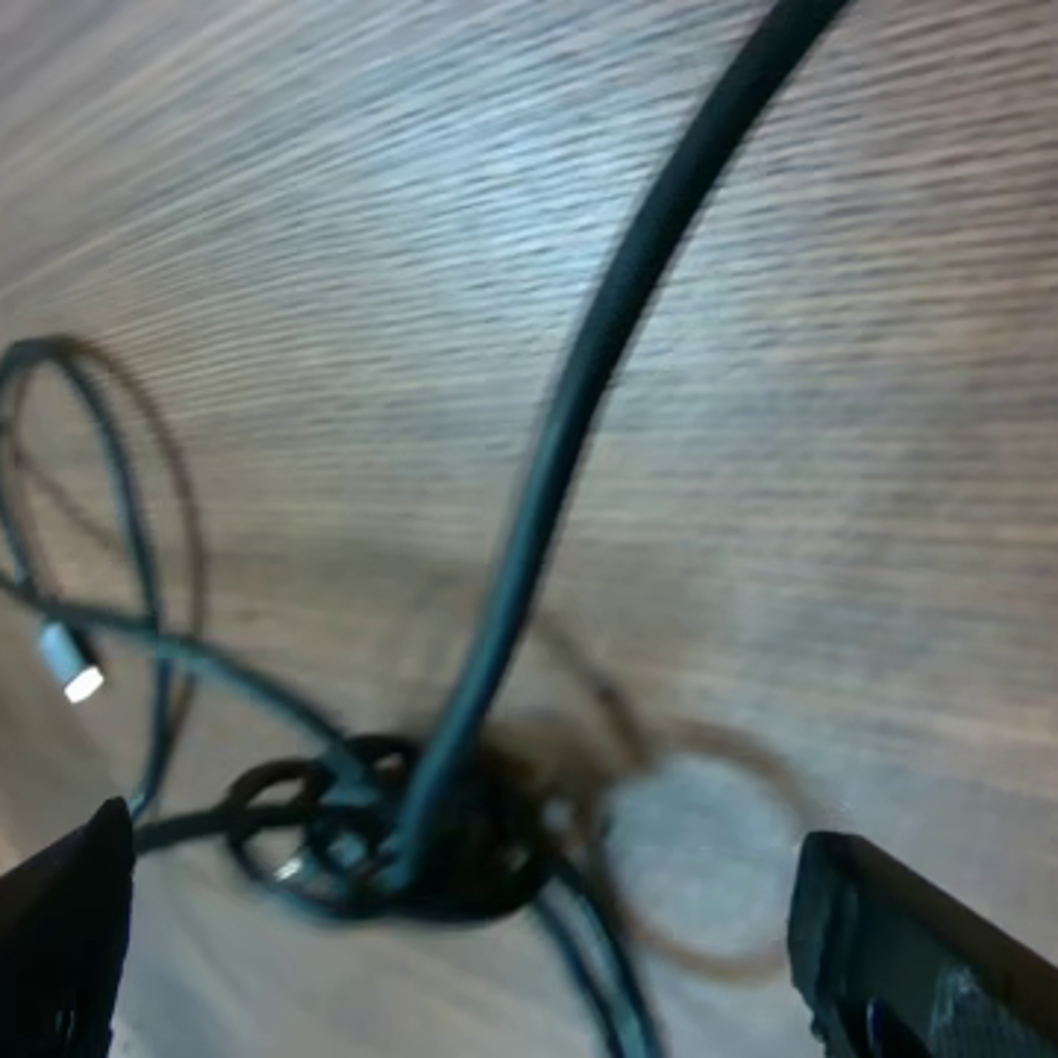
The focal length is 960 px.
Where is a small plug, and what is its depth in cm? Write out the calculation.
Location: (69, 656)
Opposite edges: (50, 624), (91, 692)
Size in pixels = sqrt((91 - 50)**2 + (692 - 624)**2) = 79 px
Physical size ~ 2.7 cm
Distance from the camera = focal length * physical size / size in pixels = 960 * 2.7 / 79 = 32.8 cm
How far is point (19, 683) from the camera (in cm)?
37.6
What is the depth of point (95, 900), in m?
0.09
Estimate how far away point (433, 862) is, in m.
0.19
